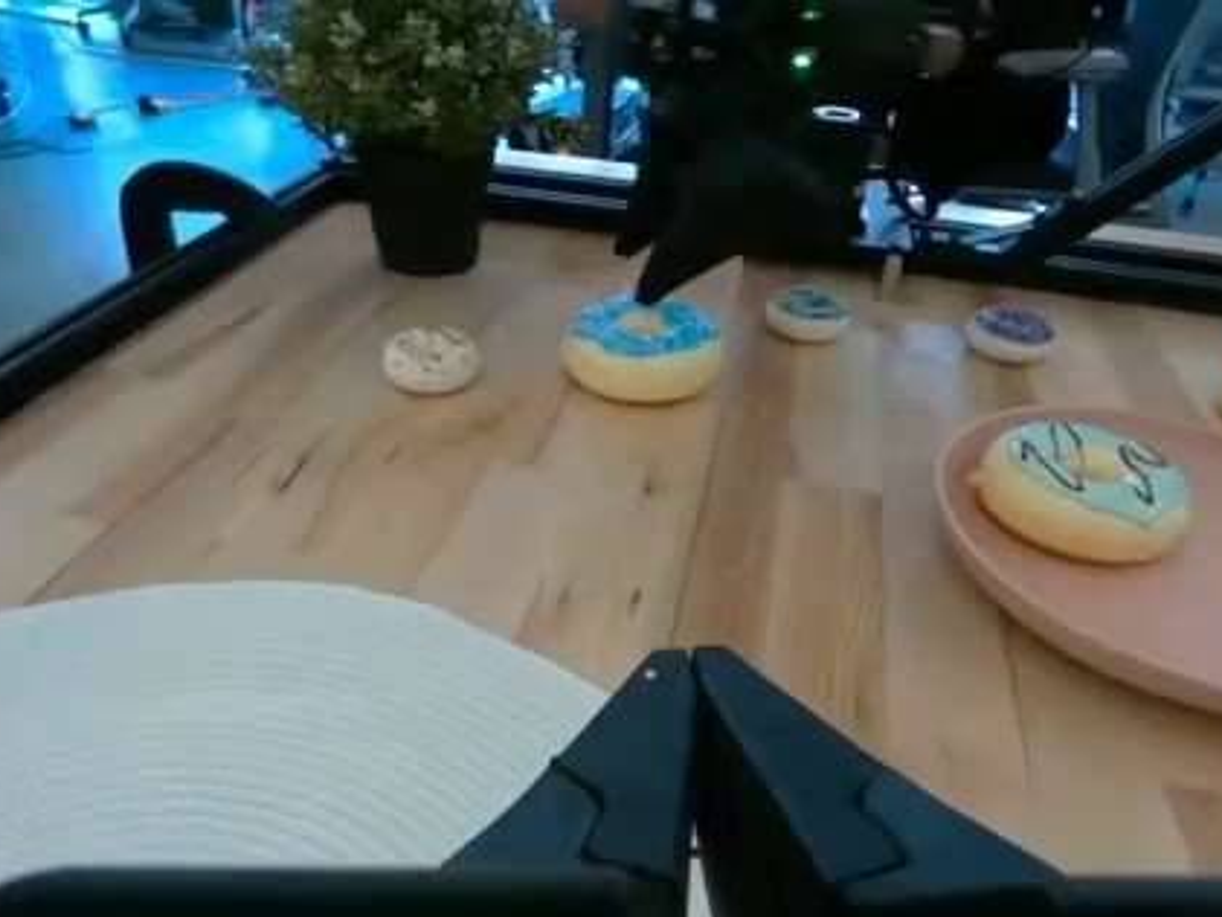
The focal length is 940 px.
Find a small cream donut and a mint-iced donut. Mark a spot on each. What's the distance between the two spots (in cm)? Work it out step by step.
Small cream donut: pixel (1072, 480), depth ≈ 36.7 cm
Mint-iced donut: pixel (645, 352), depth ≈ 46.9 cm
Difference in the image plane ≈ 17.7 cm
Depth difference = 46.9 - 36.7 = 10.2 cm
Total distance = sqrt(difference in the image plane^2 + depth difference^2) = sqrt(17.7^2 + 10.2^2) = 20.4 cm
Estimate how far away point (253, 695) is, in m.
0.300
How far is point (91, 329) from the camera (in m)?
0.485
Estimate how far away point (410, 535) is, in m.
0.380
